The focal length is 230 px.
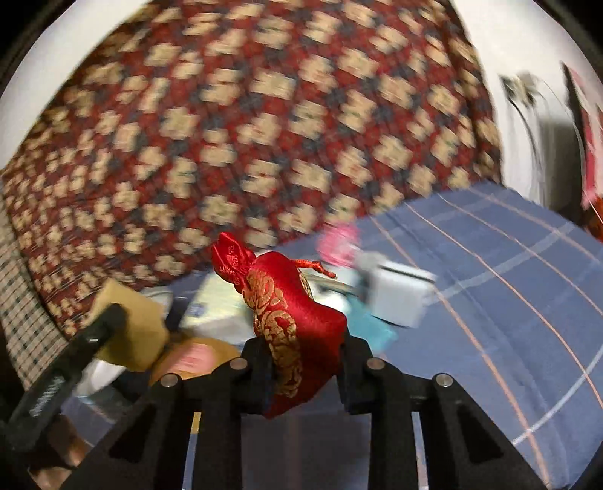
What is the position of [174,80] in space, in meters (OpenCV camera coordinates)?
(-0.261, -0.360, 0.303)

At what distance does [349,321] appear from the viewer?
236 mm

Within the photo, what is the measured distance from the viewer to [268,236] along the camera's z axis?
505 mm

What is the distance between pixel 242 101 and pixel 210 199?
0.21 meters

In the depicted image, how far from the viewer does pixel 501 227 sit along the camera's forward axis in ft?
0.92

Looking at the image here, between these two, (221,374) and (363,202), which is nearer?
(221,374)

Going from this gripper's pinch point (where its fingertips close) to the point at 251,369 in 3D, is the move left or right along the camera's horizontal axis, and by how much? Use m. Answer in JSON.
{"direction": "left", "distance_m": 0.020}

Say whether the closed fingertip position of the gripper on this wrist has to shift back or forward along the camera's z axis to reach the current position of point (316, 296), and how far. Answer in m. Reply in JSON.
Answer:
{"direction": "forward", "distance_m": 0.123}

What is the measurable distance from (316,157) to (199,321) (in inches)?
14.32

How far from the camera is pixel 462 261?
0.26 meters

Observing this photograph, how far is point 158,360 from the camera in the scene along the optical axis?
0.539 ft

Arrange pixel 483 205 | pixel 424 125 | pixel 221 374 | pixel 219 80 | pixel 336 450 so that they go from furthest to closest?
1. pixel 424 125
2. pixel 483 205
3. pixel 219 80
4. pixel 336 450
5. pixel 221 374

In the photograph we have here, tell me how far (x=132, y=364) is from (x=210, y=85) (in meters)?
0.45

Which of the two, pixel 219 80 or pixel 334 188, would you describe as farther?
pixel 334 188

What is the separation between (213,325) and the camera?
25.8 cm

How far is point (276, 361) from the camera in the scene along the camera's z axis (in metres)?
0.09

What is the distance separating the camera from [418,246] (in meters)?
0.33

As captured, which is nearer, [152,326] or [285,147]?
[152,326]

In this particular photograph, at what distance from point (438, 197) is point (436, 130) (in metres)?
0.16

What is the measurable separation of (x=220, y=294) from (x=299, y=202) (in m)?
0.27

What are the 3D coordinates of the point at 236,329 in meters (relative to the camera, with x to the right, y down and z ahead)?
(-0.081, 0.084, 0.262)

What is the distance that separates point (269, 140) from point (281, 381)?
0.42 meters

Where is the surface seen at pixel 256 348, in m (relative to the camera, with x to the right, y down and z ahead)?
(-0.019, 0.036, 0.087)

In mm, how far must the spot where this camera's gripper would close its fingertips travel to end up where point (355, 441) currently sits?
110

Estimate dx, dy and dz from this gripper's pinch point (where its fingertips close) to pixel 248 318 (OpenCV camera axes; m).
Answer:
(-0.069, 0.035, 0.142)

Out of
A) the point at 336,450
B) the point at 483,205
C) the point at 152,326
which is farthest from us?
the point at 483,205

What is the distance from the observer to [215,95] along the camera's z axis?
1.088 feet
